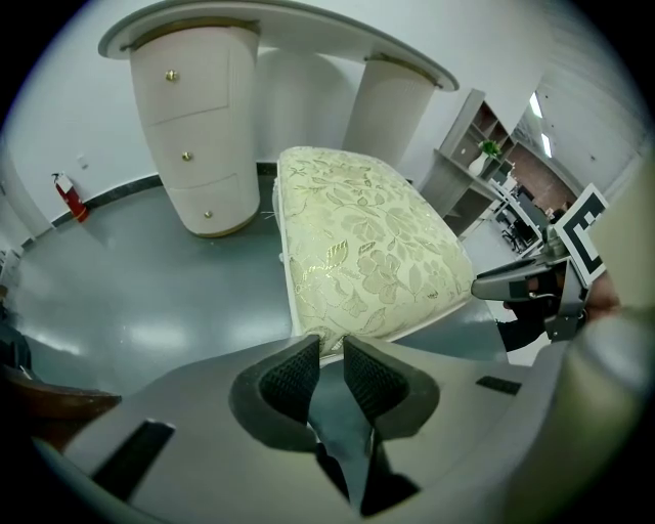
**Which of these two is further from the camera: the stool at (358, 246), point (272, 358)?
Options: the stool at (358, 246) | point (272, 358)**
the stool at (358, 246)

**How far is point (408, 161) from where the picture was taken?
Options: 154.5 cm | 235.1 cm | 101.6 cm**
101.6 cm

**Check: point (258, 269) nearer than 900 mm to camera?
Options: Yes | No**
Yes

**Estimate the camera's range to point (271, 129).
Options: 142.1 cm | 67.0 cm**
67.0 cm

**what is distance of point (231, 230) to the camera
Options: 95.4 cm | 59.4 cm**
59.4 cm

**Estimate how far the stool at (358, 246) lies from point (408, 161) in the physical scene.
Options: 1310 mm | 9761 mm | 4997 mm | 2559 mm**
1310 mm

